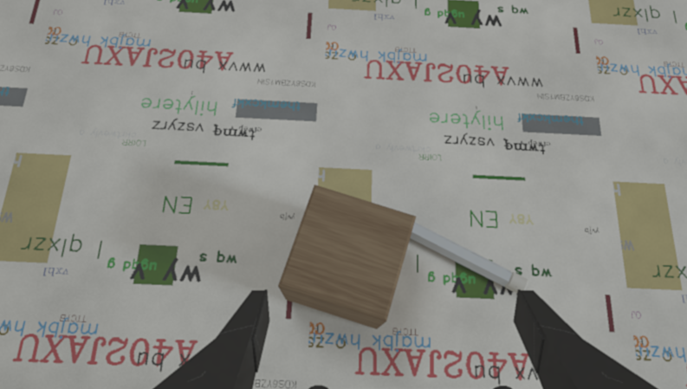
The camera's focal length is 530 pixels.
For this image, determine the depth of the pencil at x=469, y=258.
286 mm.
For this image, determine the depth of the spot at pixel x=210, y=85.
325 mm.
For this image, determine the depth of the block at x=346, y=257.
242 mm.
